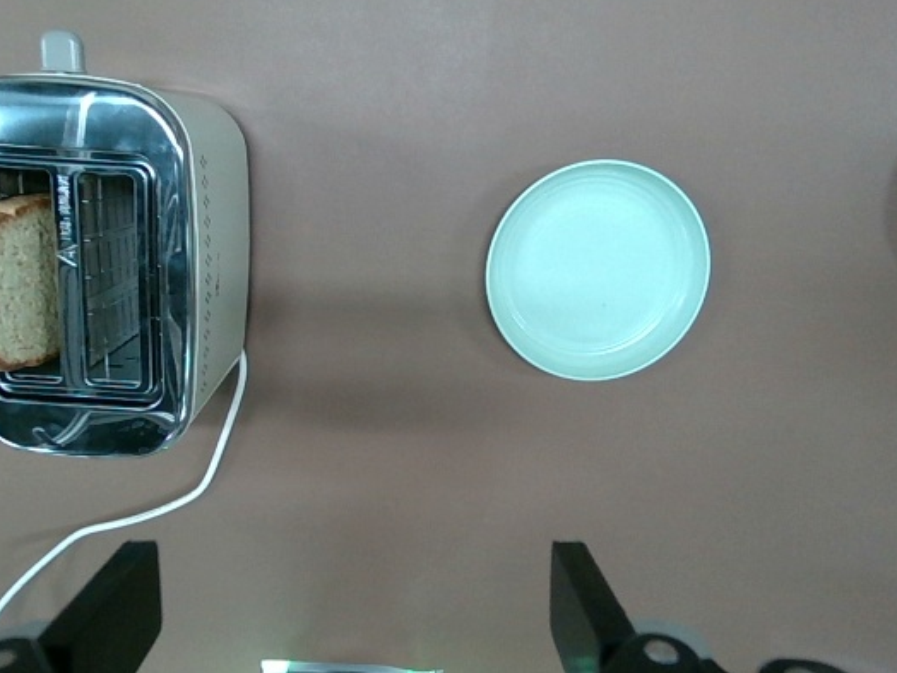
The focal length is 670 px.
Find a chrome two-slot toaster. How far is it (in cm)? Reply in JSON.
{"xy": [139, 166], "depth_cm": 40.5}
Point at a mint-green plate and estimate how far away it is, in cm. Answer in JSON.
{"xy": [598, 261], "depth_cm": 60.1}
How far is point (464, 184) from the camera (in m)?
0.589
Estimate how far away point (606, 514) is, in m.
0.666
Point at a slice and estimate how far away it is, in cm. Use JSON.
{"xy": [2, 245], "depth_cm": 39.2}
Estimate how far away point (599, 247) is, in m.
0.598
